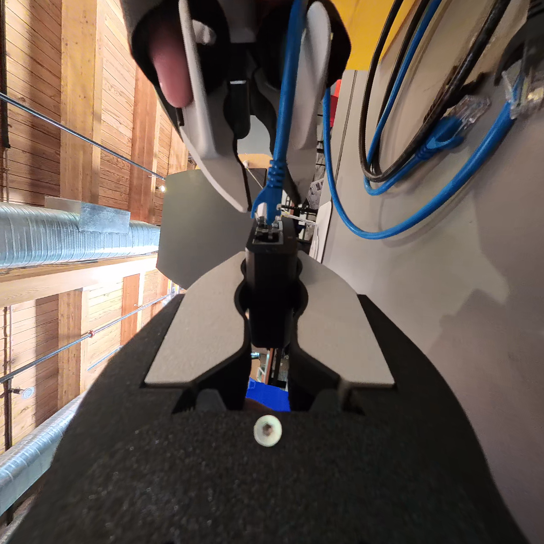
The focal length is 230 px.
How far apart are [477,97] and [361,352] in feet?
0.448

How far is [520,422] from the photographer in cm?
7.7

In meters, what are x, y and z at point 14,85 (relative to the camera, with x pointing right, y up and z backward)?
(-2.445, 1.766, -2.163)

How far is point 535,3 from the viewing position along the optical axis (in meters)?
0.080

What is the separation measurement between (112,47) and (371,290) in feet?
15.892

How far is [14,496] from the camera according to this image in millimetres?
2151

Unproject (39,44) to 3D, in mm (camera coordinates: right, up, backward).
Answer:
(-2350, 2295, -2304)

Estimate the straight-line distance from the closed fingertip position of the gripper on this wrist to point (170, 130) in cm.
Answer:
602.8

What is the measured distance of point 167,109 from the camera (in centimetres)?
12.1

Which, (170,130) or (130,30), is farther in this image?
(170,130)

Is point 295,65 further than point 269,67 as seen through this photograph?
No

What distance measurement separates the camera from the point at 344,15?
0.223m

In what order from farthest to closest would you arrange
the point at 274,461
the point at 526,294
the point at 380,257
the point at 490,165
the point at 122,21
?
the point at 122,21, the point at 380,257, the point at 490,165, the point at 526,294, the point at 274,461

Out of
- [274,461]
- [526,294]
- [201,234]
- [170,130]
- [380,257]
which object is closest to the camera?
[274,461]

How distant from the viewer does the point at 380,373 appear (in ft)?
0.211

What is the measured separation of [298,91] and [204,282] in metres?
0.100

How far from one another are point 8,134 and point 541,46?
11.713ft

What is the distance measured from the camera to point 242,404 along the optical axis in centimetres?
9.4

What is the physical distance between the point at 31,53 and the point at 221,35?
3.778 metres

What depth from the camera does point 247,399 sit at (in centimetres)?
18.7

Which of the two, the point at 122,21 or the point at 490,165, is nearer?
the point at 490,165

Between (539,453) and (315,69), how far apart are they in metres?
0.159

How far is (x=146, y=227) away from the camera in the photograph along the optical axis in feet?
10.390

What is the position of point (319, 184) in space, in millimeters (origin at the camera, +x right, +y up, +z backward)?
(458, 849, -2218)

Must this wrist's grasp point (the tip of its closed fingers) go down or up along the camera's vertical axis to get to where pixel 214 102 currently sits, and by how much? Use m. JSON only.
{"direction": "up", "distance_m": 0.076}

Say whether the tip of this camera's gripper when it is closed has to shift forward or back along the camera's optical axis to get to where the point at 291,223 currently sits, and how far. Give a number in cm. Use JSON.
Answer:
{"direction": "back", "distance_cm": 2.7}

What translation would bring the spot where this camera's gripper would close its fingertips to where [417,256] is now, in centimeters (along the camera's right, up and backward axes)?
(9.6, 0.1, -0.6)
